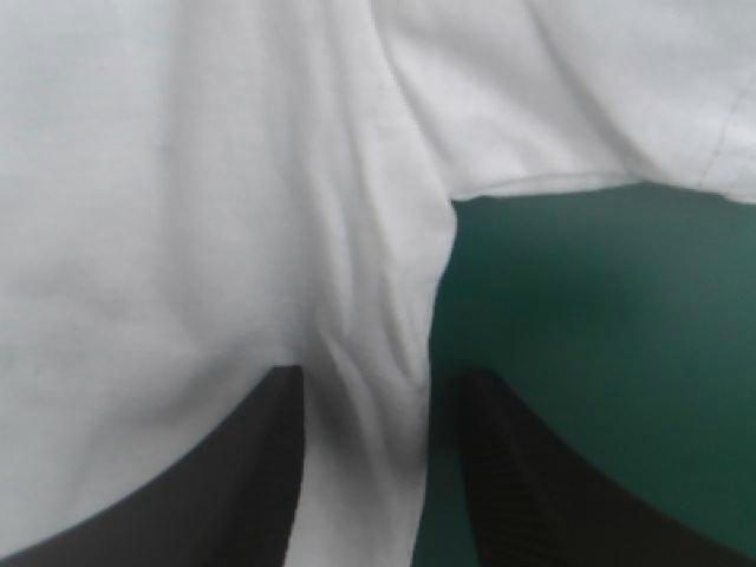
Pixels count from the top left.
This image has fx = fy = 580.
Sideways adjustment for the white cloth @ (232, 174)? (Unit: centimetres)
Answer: left by 2.7
